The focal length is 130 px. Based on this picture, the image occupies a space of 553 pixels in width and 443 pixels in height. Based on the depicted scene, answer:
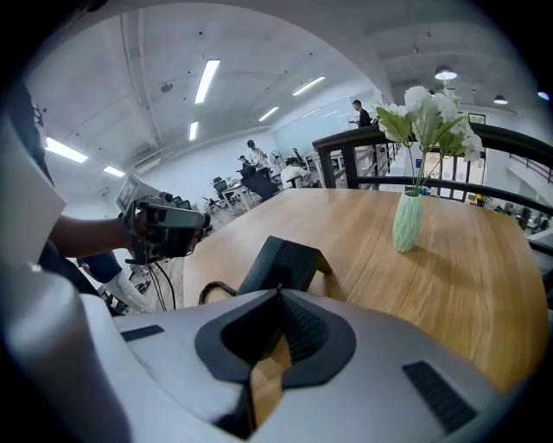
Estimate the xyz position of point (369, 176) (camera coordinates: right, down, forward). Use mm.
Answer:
(442, -235, 544)

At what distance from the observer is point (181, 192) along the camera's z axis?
4.003 m

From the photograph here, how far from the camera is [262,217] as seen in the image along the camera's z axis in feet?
2.105

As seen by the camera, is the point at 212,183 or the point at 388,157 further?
the point at 212,183

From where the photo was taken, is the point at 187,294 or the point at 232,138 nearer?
the point at 187,294

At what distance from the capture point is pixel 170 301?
139.4 cm

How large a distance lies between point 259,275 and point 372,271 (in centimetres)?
21.9

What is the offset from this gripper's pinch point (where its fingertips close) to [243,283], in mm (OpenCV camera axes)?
(-62, 60, 129)

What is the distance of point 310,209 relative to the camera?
0.529m

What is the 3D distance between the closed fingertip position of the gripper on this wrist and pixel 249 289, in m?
0.138

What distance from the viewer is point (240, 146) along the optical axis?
16.050ft

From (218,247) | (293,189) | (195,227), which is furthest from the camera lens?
(293,189)

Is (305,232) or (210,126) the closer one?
(305,232)

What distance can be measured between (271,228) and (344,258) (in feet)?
0.975

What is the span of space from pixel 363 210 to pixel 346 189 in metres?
0.223

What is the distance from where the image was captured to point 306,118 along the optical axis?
4.202 m

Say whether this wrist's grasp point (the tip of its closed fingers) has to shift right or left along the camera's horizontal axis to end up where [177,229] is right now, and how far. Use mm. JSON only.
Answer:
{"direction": "left", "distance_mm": 164}

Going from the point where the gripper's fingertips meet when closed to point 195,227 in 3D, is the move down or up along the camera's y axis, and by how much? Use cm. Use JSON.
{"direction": "up", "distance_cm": 4.8}

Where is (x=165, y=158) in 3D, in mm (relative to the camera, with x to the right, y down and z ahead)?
(-4049, -2363, 3500)

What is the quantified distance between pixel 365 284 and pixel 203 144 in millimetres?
5874

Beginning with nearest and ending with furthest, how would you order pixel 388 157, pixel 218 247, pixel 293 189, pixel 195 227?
1. pixel 195 227
2. pixel 218 247
3. pixel 293 189
4. pixel 388 157

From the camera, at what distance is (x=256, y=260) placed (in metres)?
0.249

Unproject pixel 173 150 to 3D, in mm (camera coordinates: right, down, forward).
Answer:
(-3737, -2617, 3512)

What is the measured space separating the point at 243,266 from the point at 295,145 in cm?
600.2

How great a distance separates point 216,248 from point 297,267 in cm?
45.1

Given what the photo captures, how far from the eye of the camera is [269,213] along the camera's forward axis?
0.652 m

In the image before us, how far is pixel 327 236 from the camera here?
0.357m
